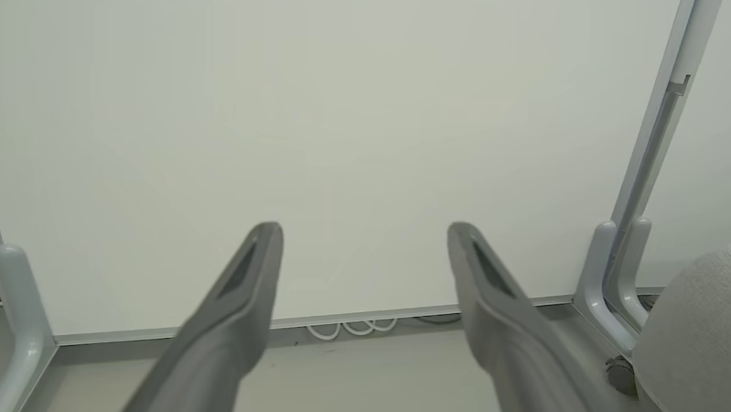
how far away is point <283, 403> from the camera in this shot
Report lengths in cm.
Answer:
roughly 70.8 cm
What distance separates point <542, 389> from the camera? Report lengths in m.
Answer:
roughly 0.063 m
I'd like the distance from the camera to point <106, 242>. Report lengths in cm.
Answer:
roughly 64.5 cm
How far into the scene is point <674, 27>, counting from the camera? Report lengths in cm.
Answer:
roughly 65.2 cm
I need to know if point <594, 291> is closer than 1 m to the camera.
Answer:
yes
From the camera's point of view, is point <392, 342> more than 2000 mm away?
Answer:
no
